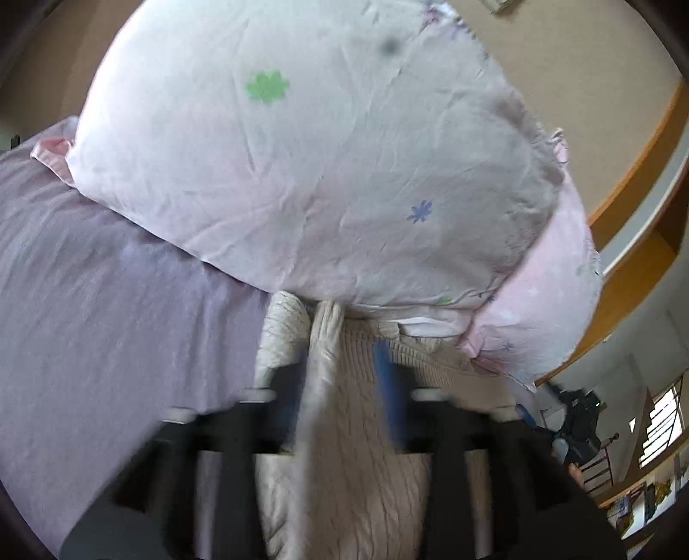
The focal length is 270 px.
Give a pixel on the large white flowered pillow, and its distance along the optical axis in centimeters.
=> x=302, y=164, 15 cm
Find the distance between the surface at x=349, y=419 and the camera. Roughly is fine.
=> 19 cm.
